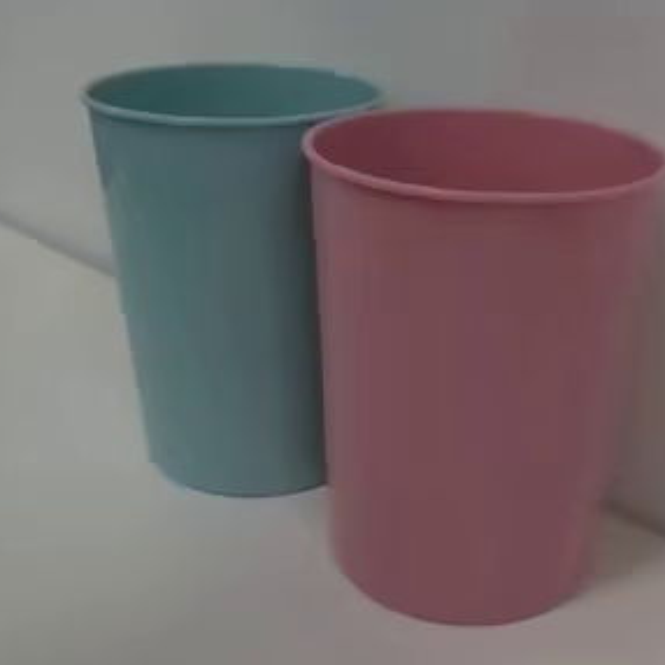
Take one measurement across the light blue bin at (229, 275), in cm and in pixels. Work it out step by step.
Physical size ≈ 26.1 cm
Opposite edges: (177, 482), (237, 63)
Apparent size = sqrt((237 - 177)^2 + (482 - 63)^2) = 423 px
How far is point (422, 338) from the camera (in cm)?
38.3
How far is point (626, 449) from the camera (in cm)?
53.5
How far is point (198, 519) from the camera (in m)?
0.53
